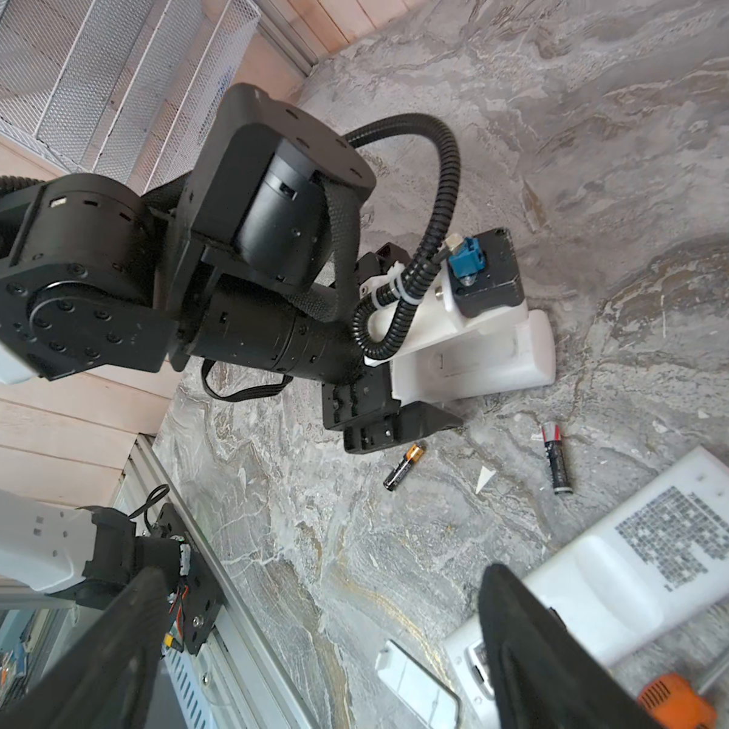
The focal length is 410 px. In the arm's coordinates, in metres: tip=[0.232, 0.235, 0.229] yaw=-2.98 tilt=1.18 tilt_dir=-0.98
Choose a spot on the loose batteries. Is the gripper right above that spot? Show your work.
Loose batteries: pixel (556, 457)
Going straight down, the gripper lands at: (578, 599)
Offset right in the image ≈ 0.007 m (measured in the arm's xy plane; from this camera angle, the point appears left of the landing spot)
Offset up in the image ≈ 0.072 m
Image right, in the arm's axes = (cos(yaw), sin(yaw)) = (cos(-2.98), sin(-2.98)) = (-0.987, -0.161)
Image up, in the arm's axes = (-sin(yaw), cos(yaw)) = (0.161, -0.987)
Move = offset right × image right + offset up × image up = 0.007 × (-0.987, -0.161) + 0.072 × (0.161, -0.987) = (0.005, -0.072) m
New position = tip + move = (0.232, 0.235) + (0.005, -0.072) = (0.237, 0.163) m
Length of the move = √(0.005² + (-0.072)²) = 0.072 m
Lined up (within 0.02 m)? 0.072 ≥ 0.02, so no
